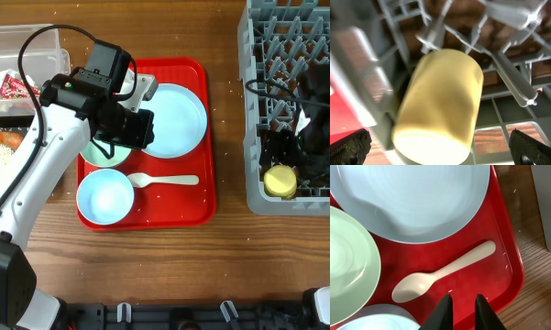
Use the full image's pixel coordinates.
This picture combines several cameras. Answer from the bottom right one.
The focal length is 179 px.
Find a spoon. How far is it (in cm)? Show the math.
Pixel: (443, 273)
Edge pixels: (391, 296), (495, 245)
Apparent size = sqrt((495 - 391)^2 + (296 - 245)^2) = 116 px
True size: about 15.8 cm
Distance from the camera = focal length * true size / apparent size = 179 * 15.8 / 116 = 24.4 cm
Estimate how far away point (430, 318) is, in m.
0.067
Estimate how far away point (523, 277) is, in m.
0.288
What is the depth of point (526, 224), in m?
0.295
